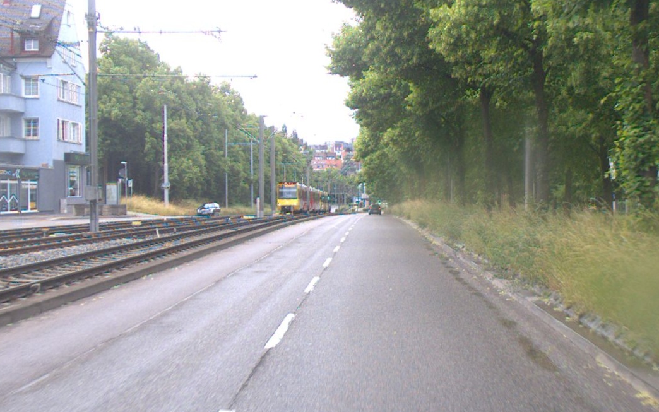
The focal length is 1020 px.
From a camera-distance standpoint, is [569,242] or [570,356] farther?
[569,242]

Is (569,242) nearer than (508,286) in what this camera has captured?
Yes

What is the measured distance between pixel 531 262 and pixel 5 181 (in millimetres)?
59105

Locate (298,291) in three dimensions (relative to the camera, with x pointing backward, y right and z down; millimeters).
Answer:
(-15860, -473, 1254)

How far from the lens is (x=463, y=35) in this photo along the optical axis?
20.9m

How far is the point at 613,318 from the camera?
10.7 metres

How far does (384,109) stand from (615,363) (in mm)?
35396

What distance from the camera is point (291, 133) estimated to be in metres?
76.4

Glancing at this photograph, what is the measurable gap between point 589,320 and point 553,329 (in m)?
0.46

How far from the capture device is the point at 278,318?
12218 mm

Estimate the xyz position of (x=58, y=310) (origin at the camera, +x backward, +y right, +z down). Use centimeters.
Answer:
(-1304, -339, 124)

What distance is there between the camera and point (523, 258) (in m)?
16.4

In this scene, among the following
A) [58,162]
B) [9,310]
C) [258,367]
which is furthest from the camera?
[58,162]

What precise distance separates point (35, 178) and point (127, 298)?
64.1m

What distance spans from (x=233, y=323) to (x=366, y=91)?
101ft

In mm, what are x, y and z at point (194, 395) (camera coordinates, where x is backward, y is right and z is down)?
(-7638, -989, 1336)

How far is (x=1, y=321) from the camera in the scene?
11.6m

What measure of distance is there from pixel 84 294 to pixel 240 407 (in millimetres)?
8016

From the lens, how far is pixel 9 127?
79.8 metres

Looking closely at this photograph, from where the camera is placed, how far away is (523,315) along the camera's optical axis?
1278 centimetres

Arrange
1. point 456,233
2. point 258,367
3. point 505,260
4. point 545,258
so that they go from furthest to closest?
1. point 456,233
2. point 505,260
3. point 545,258
4. point 258,367

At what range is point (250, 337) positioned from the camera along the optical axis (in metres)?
10.8

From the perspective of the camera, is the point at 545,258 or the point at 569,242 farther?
the point at 545,258
